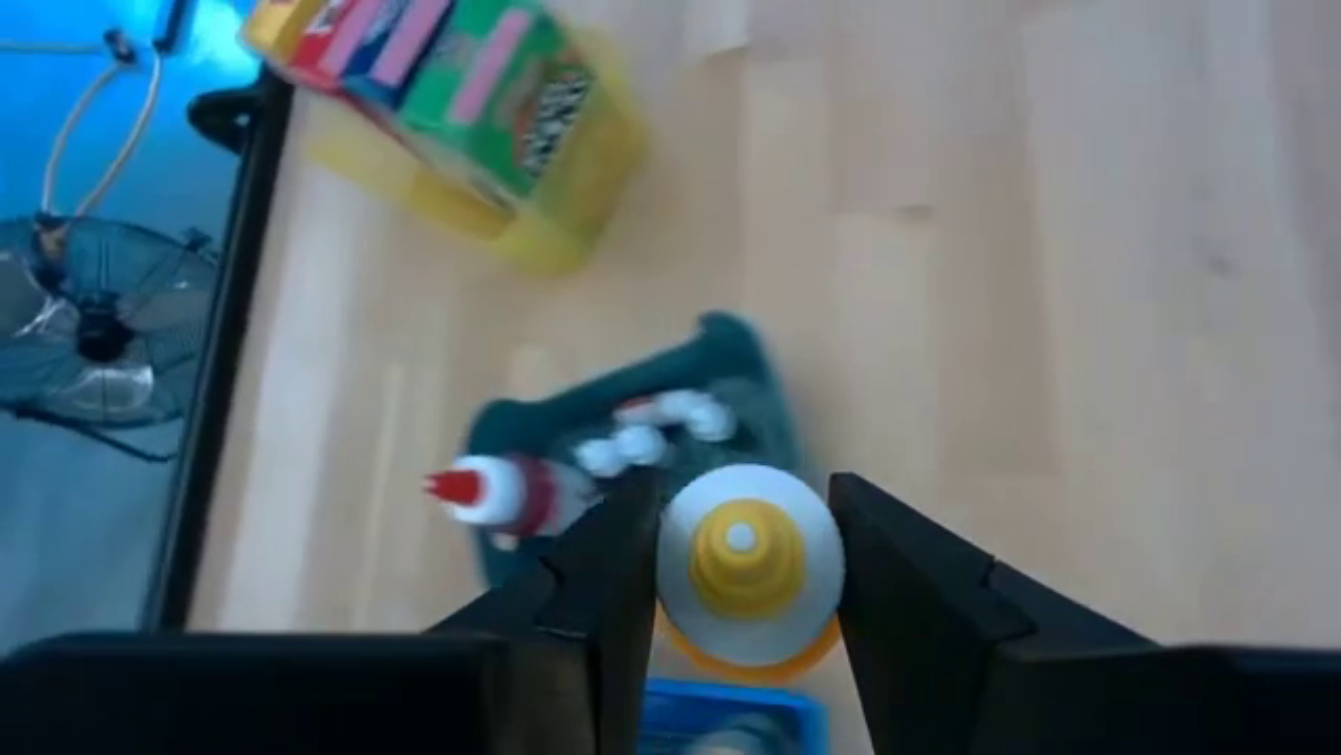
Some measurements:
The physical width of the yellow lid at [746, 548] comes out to 0.014 m.
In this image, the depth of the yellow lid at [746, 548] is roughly 0.086 m.
